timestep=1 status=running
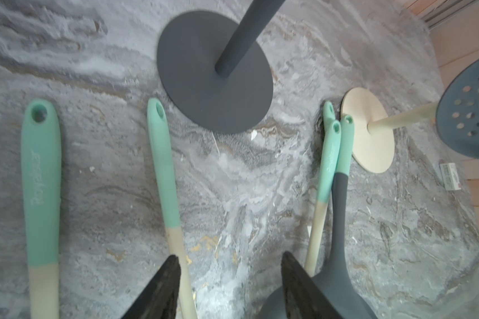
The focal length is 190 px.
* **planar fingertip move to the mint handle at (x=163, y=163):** 5.7 centimetres left and 1.0 centimetres up.
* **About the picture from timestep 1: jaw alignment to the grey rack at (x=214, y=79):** 1.8 centimetres left and 6.3 centimetres up.
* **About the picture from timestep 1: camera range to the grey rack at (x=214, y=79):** 20.8 centimetres.
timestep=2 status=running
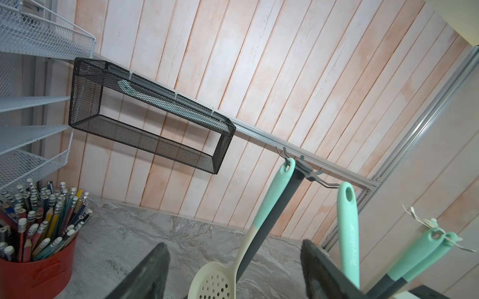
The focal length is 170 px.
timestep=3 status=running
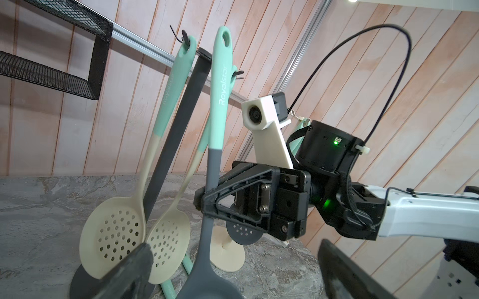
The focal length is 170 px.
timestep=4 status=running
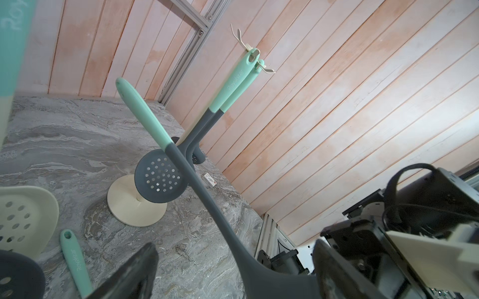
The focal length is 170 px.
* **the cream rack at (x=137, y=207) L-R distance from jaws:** 23.2 centimetres left.
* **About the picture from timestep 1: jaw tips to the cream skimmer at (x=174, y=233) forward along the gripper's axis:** 5.0 centimetres.
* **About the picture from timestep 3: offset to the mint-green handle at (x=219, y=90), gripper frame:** 1.4 centimetres left, 6.8 centimetres up and 9.2 centimetres forward.
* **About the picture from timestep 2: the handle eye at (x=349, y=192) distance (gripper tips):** 12.8 centimetres.
